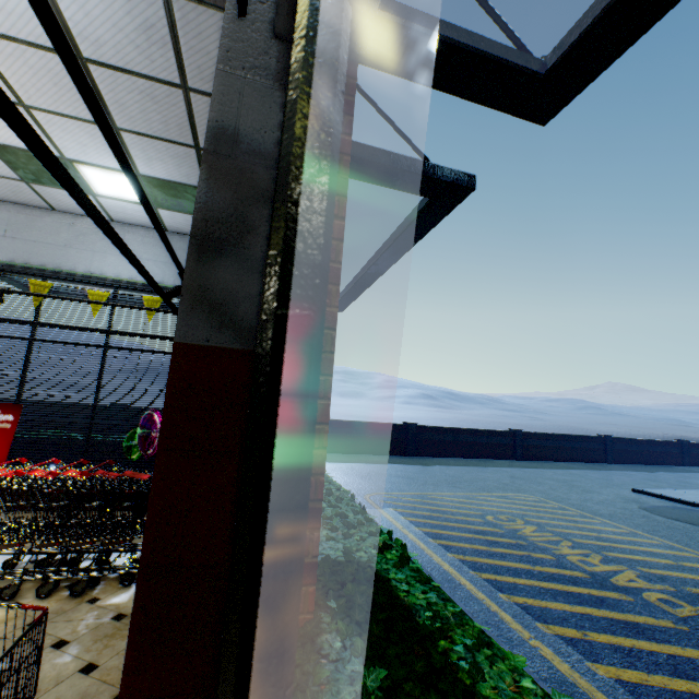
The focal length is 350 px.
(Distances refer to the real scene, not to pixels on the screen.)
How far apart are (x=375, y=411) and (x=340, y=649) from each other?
129 ft

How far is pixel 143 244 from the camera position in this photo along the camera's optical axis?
648 centimetres

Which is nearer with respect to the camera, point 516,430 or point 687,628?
point 687,628

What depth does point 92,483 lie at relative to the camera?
3521mm

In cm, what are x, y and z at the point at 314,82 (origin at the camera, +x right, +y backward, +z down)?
(-6, -55, -42)

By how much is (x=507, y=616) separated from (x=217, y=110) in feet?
16.9

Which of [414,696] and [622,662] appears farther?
[622,662]

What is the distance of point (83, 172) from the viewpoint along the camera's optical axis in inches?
196

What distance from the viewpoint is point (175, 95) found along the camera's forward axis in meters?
3.57

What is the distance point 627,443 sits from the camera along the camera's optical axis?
19969 millimetres

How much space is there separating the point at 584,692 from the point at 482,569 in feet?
6.97

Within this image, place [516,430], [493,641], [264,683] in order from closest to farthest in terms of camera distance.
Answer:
[264,683] < [493,641] < [516,430]

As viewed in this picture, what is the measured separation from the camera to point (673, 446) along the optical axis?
2086cm

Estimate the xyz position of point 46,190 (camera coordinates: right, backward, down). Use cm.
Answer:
(-479, -552, -251)

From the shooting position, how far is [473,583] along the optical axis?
4.48m

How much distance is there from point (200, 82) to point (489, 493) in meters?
10.6

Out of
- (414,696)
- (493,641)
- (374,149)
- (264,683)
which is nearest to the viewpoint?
(264,683)

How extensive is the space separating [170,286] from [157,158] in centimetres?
236

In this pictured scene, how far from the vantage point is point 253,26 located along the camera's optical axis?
1.77 m

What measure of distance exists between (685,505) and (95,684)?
45.8 feet

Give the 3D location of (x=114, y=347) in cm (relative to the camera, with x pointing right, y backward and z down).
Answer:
(-417, -620, -3)

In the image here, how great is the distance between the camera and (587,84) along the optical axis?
1927 mm

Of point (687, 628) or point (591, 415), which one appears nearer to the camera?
point (687, 628)
